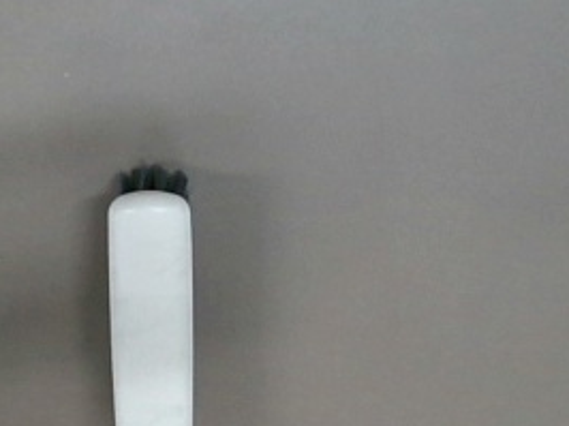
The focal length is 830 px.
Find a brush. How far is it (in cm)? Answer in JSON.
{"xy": [150, 217], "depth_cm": 37.3}
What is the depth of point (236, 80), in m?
0.41
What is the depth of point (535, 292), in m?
0.44
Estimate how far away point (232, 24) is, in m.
0.41
